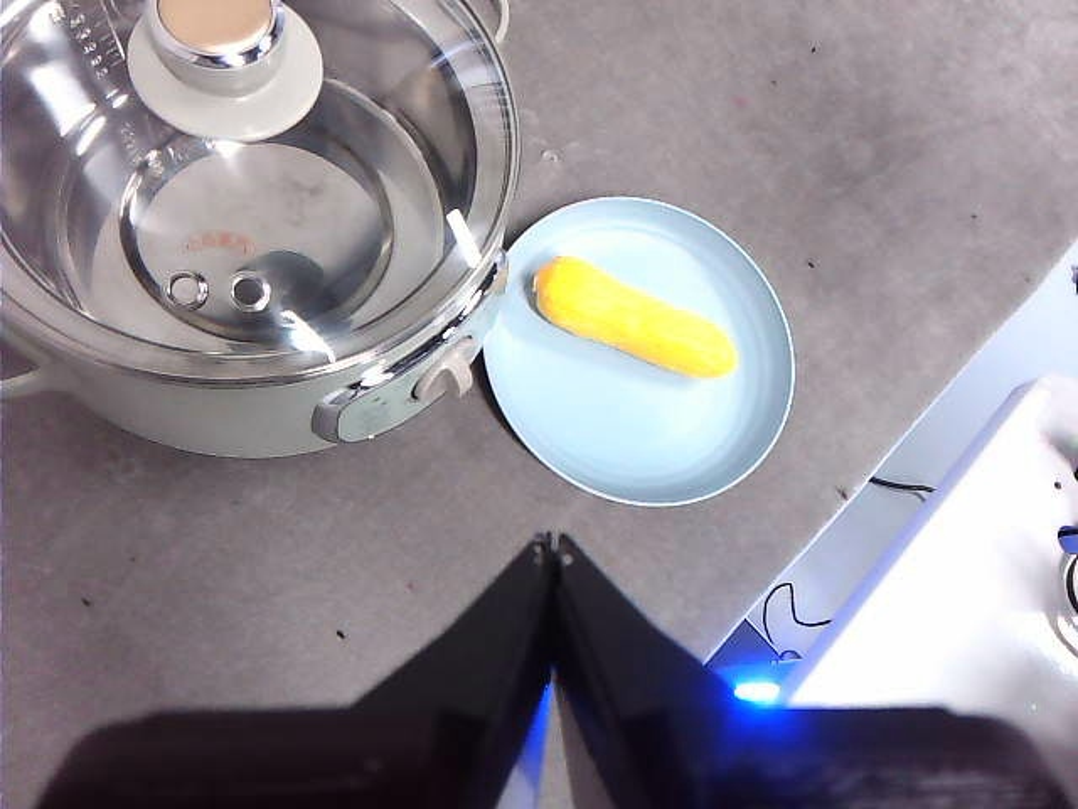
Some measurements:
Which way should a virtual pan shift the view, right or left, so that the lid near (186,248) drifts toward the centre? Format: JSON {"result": "left"}
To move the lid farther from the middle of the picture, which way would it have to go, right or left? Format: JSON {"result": "left"}
